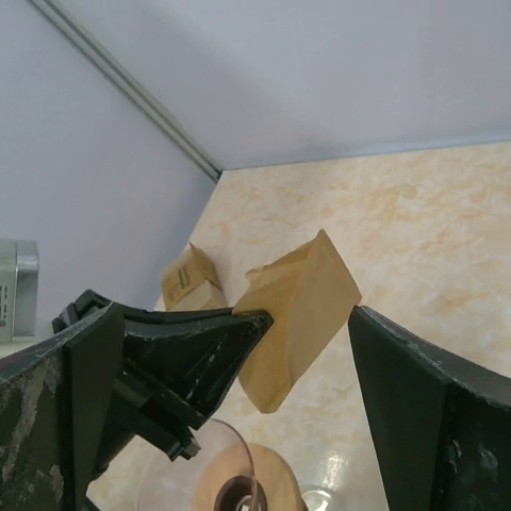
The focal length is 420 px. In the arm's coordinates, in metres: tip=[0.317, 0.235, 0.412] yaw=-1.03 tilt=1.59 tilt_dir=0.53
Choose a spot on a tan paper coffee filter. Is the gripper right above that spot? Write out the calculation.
Tan paper coffee filter: pixel (307, 290)
Going straight down, the gripper lands at: (476, 504)
Error right in the picture: about -0.013 m
Error up in the picture: about 0.074 m
Picture right, in the arm's axes = (cos(yaw), sin(yaw)) = (cos(-1.03), sin(-1.03)) = (0.515, -0.857)
Picture up, in the arm's axes = (-sin(yaw), cos(yaw)) = (0.857, 0.515)
Move = error right * picture right + error up * picture up = -0.013 * (0.515, -0.857) + 0.074 * (0.857, 0.515) = (0.057, 0.049) m
Target = tip + move = (0.317, 0.235) + (0.057, 0.049) = (0.374, 0.284) m
Length of the move = sqrt(0.057^2 + 0.049^2) = 0.075 m
Lined up (within 0.02 m)? 0.075 >= 0.02, so no
